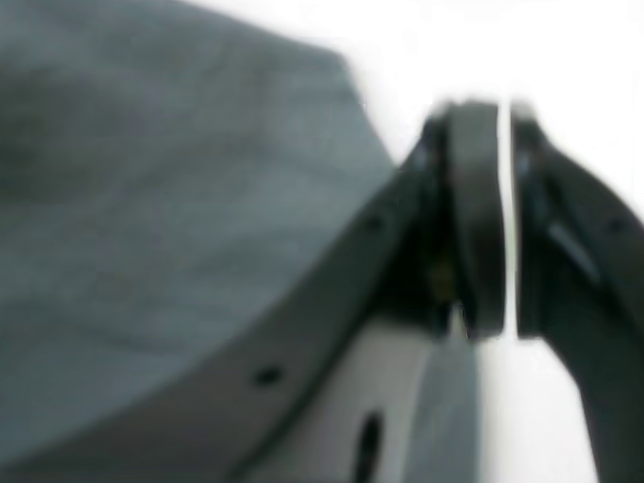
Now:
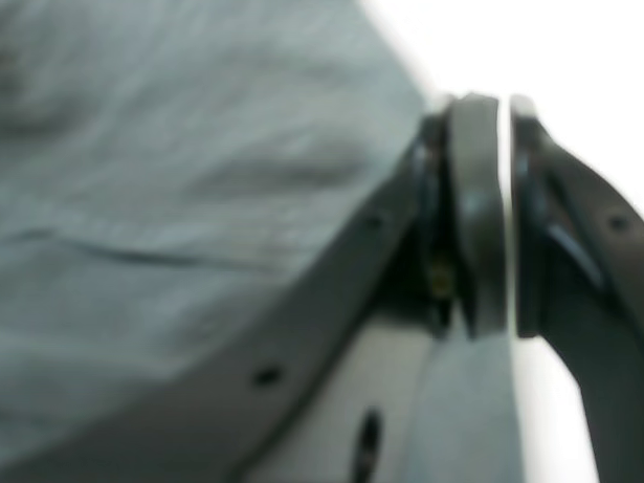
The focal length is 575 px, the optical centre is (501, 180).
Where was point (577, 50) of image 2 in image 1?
[607, 86]
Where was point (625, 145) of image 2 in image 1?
[636, 169]
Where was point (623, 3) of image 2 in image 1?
out of view
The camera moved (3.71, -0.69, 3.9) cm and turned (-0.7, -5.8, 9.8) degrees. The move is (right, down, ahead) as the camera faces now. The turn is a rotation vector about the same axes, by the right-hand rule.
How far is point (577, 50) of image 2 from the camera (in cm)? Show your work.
In image 1: (607, 86)
Lens distortion: small
With the camera's turn undone = (607, 86) rotated by (0.7, 5.8, -9.8) degrees = (650, 54)
Shift in x = 650 - 577 = 73 px
Pixels from centre = 650 - 501 = 149 px
Depth = (focal length * move right - pixels from centre * move ahead) / shift = (575 * 3.71 - 149 * 3.9) / 73 = (2133.25 - 581.1) / 73 = 1552.15 / 73 = 21.3 cm
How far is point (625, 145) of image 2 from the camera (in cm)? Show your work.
In image 1: (636, 169)
Lens distortion: small
With the camera's turn undone = (636, 169) rotated by (0.7, 5.8, -9.8) degrees = (694, 133)
Shift in x = 694 - 625 = 69 px
Pixels from centre = 694 - 501 = 193 px
Depth = (focal length * move right - pixels from centre * move ahead) / shift = (575 * 3.71 - 193 * 3.9) / 69 = (2133.25 - 752.7) / 69 = 1380.55 / 69 = 20.0 cm
